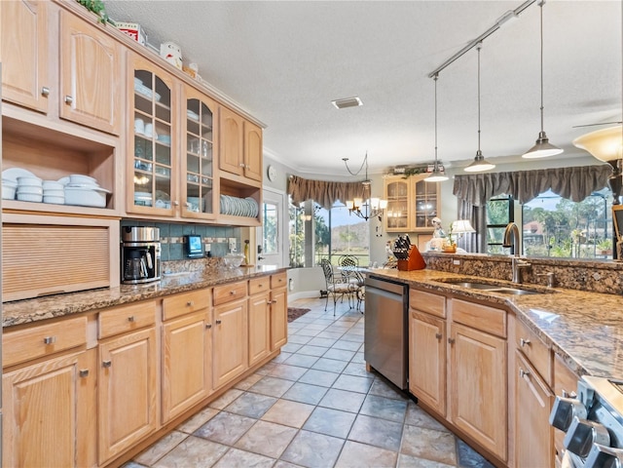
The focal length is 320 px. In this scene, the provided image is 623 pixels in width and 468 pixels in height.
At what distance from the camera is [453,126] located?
4.14 metres

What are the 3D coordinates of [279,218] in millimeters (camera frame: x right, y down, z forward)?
(-575, -274, 5820)

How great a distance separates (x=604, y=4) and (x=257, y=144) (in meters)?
2.81

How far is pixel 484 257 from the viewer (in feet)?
8.08

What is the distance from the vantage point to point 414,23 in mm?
2139

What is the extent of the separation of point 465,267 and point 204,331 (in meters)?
2.08

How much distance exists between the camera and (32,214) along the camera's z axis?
4.98 feet

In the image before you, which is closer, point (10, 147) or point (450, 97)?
point (10, 147)

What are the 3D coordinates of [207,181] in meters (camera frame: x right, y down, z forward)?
(-0.89, -0.45, 2.75)

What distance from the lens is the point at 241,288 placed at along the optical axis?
2621mm

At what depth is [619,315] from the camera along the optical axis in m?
1.28

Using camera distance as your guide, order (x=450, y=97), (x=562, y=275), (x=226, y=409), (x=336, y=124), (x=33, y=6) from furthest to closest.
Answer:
(x=336, y=124)
(x=450, y=97)
(x=226, y=409)
(x=562, y=275)
(x=33, y=6)

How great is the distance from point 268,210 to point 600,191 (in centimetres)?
548

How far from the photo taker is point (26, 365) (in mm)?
1260

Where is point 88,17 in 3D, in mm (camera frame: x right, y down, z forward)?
(-1213, -1176, 1739)

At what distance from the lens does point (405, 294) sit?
7.85 feet

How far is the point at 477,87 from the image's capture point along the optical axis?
306cm

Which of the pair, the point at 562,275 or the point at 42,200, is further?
the point at 562,275

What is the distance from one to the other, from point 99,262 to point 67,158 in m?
0.70

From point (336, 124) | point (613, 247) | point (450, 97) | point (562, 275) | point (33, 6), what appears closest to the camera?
point (33, 6)

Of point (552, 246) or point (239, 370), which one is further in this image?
point (552, 246)

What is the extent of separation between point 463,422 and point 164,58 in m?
3.09

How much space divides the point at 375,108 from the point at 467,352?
270 centimetres
